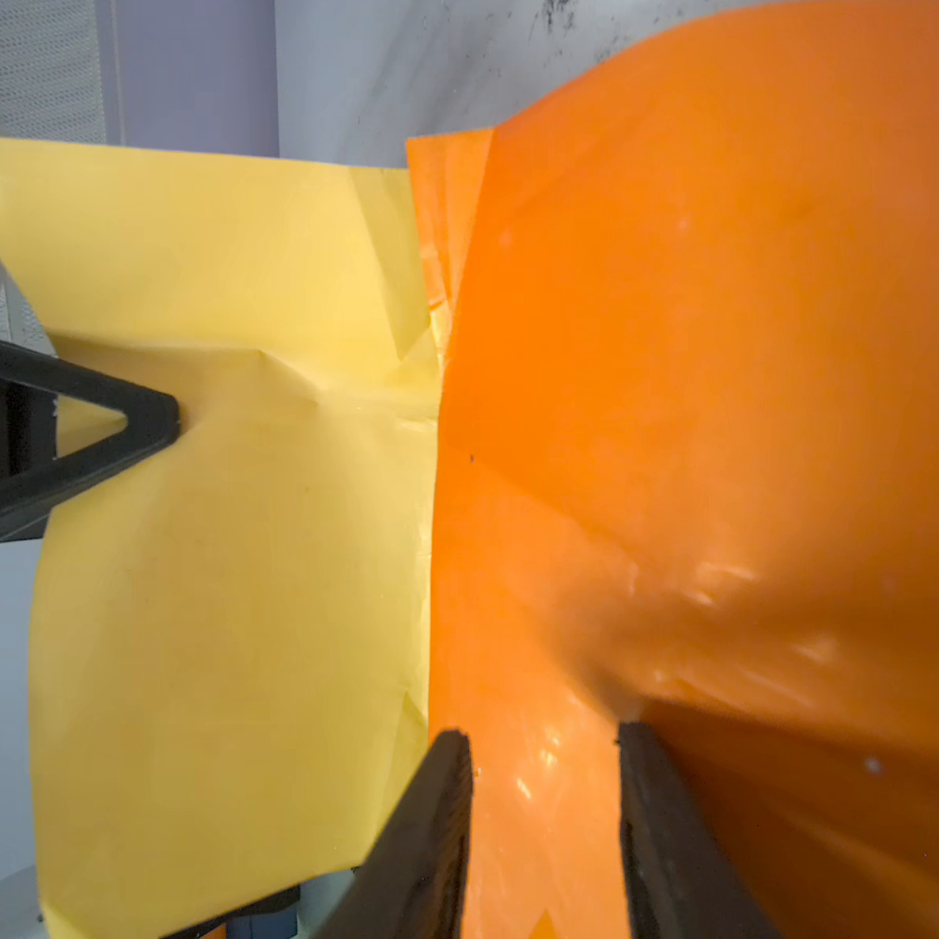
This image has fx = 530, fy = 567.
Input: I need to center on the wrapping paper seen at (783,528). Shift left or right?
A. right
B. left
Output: A
